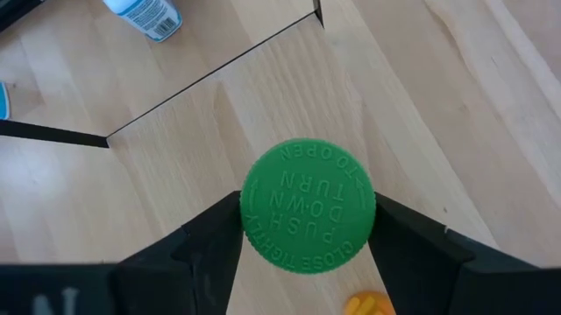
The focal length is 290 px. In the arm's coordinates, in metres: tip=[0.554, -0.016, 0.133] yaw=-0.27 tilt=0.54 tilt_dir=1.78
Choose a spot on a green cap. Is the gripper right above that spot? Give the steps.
Green cap: pixel (308, 200)
Going straight down, the gripper lands at: (308, 205)
Gap right in the picture ≈ 0.003 m
Gap up in the picture ≈ 0.003 m
Picture right, in the arm's axes = (cos(yaw), sin(yaw)) = (cos(-0.27), sin(-0.27)) = (0.964, -0.267)
Picture up, in the arm's axes = (-sin(yaw), cos(yaw)) = (0.267, 0.964)
Move = gap right × picture right + gap up × picture up = 0.003 × (0.964, -0.267) + 0.003 × (0.267, 0.964) = (0.004, 0.002) m
Target = tip + move = (0.554, -0.016) + (0.004, 0.002) = (0.558, -0.014) m
Length of the move = √(0.004² + 0.002²) = 0.004 m
Lined up (within 0.02 m)? 0.004 < 0.02, so yes
